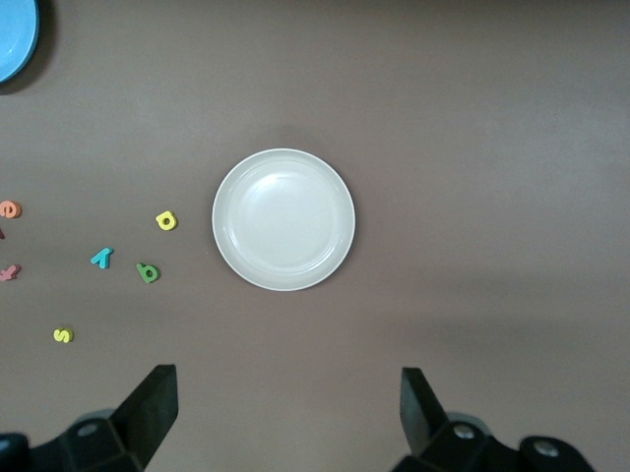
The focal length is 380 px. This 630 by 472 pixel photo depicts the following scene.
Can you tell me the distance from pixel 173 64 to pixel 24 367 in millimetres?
529

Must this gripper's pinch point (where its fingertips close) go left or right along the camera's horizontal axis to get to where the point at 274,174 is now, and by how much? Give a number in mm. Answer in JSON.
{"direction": "left", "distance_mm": 50}

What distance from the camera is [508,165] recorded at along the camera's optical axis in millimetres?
527

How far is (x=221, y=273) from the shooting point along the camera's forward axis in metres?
0.567

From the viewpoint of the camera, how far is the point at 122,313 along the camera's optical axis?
22.94 inches

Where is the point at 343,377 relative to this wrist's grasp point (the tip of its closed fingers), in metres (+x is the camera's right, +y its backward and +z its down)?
(0.050, -0.415, 0.153)

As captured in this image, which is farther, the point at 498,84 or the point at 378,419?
the point at 378,419

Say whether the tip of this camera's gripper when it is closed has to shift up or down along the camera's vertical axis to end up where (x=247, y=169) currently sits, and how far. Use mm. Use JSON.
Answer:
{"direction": "up", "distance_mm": 154}

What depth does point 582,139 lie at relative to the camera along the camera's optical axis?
518 mm

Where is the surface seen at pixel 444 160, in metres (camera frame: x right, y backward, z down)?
(0.177, -0.530, -0.107)

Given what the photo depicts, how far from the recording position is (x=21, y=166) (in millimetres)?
559

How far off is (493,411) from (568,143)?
1.334 feet

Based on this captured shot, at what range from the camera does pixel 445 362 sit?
568mm

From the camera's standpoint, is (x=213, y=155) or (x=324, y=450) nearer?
(x=213, y=155)

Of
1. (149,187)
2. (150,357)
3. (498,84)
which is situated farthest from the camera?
(150,357)

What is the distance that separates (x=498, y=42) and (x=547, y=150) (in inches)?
6.35

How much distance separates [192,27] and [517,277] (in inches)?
22.77

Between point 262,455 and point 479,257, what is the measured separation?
1.502ft

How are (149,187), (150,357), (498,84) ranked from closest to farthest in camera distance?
1. (498,84)
2. (149,187)
3. (150,357)

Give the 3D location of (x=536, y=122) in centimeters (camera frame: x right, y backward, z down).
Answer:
(30.1, -51.7, -15.8)

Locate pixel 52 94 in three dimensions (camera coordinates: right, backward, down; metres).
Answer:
(-0.380, -0.542, -0.205)

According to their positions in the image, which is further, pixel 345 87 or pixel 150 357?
pixel 150 357

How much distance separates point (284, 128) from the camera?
534 mm

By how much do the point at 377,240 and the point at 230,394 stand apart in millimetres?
331

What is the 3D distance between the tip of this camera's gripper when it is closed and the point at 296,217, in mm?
391

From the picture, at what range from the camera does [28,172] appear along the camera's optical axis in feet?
1.835

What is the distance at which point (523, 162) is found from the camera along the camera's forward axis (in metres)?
0.525
